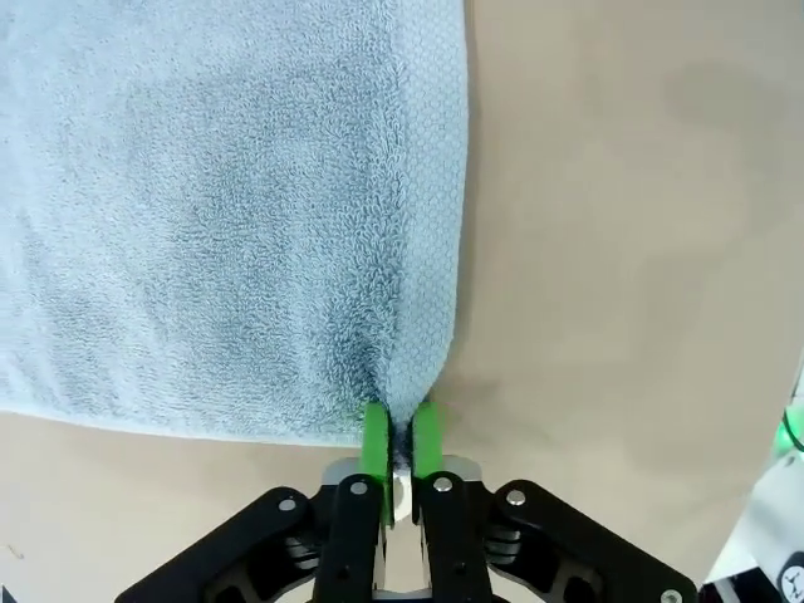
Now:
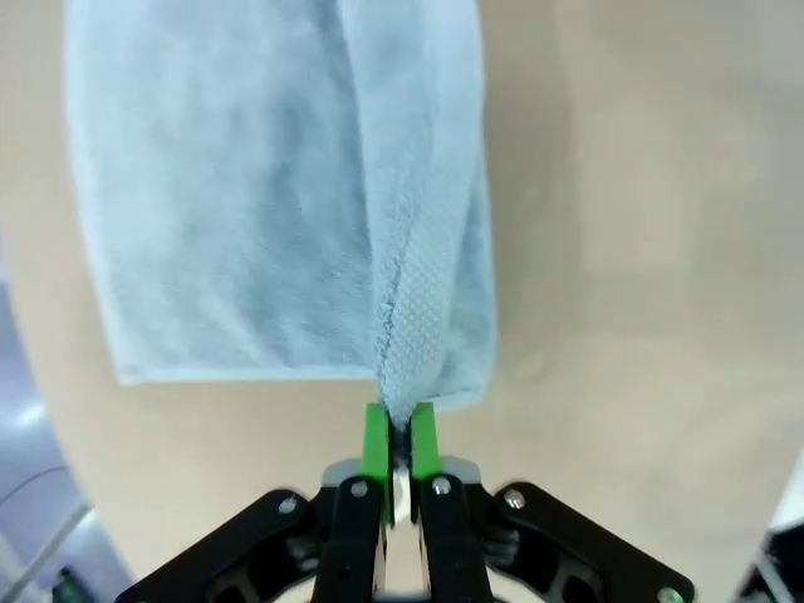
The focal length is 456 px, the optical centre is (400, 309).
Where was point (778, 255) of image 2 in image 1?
[692, 253]
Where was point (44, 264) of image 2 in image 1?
out of view
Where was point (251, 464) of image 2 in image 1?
[26, 476]
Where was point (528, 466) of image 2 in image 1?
hidden
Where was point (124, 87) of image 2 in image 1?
out of view
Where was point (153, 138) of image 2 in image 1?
out of view
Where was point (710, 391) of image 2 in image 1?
[564, 463]
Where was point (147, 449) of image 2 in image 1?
out of view
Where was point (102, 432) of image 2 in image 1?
out of view
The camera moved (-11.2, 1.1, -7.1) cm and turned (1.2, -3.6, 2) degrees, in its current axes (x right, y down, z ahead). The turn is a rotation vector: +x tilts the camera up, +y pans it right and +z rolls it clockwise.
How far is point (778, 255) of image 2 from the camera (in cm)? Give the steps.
In image 1: (692, 253)
Lens distortion: too large to triangulate
Depth ≈ 19.7 cm
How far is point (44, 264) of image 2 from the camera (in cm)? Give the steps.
In image 1: out of view, so can't triangulate
Depth ≈ 24.8 cm
